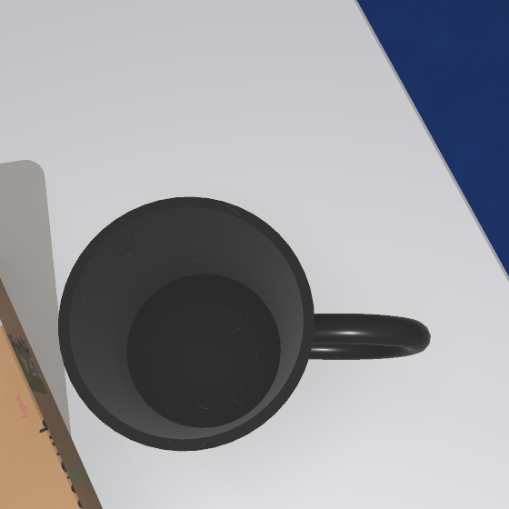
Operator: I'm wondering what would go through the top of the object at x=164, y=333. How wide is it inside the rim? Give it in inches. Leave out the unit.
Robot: 3
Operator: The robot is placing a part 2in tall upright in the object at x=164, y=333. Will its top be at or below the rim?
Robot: yes
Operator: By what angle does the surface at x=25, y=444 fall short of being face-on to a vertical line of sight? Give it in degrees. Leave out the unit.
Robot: 0
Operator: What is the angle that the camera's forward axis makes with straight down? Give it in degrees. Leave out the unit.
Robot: 14
